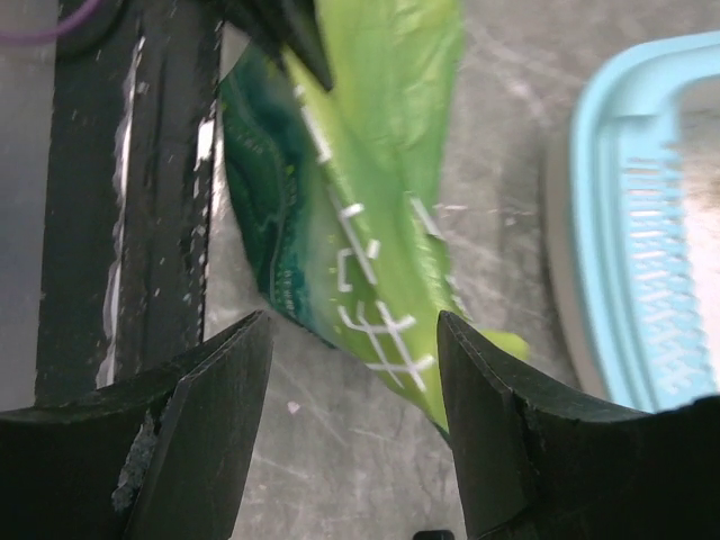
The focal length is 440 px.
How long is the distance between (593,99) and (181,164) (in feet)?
1.018

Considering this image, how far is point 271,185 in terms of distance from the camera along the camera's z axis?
0.234 metres

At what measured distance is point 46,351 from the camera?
32.4 centimetres

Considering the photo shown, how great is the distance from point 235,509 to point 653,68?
0.354m

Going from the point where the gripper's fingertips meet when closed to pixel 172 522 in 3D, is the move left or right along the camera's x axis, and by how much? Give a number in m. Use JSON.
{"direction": "left", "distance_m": 0.030}

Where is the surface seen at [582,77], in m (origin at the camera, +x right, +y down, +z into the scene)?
(0.200, -0.178, 0.410)

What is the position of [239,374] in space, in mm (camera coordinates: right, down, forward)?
(-33, 27, 112)

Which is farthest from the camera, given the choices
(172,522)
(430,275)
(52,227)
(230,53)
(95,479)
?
(230,53)

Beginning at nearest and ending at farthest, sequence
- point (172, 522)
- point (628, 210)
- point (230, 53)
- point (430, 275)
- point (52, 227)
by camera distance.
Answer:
point (172, 522) < point (430, 275) < point (628, 210) < point (52, 227) < point (230, 53)

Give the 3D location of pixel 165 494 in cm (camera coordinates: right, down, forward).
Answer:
(-3.4, 3.8, 7.3)

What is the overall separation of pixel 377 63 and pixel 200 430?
0.543 ft

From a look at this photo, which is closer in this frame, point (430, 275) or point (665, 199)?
point (430, 275)

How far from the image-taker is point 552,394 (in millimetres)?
81

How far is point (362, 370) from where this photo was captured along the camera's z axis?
367 millimetres

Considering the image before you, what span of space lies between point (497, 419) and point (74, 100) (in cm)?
38.8

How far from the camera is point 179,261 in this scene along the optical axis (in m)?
0.345

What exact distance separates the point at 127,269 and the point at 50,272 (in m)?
0.054

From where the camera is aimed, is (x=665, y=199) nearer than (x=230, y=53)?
Yes

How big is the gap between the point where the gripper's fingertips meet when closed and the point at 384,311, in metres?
0.026

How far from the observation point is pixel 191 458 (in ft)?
0.275

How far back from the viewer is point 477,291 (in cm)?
38.6

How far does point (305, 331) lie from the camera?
1.183 ft

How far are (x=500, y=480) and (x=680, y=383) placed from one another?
0.293 metres

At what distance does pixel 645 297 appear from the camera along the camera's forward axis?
0.296m

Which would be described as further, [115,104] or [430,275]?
[115,104]

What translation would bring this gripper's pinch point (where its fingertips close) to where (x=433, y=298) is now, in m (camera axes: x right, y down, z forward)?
(0.032, -0.006, 0.030)

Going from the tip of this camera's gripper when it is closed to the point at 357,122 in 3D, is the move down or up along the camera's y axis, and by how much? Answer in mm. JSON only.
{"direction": "up", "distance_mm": 80}
